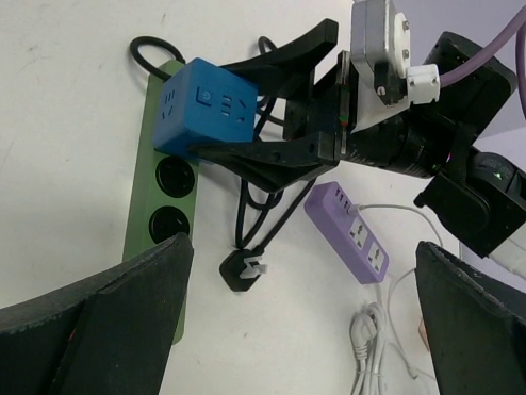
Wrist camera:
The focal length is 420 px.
**Question:** If the purple power strip gets towed away from the middle of the image, which side goes first, right or left?
**Answer:** right

**Question:** Does a tool sliding straight from the purple power strip to the plug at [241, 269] move toward the image's left edge?
**Answer:** yes

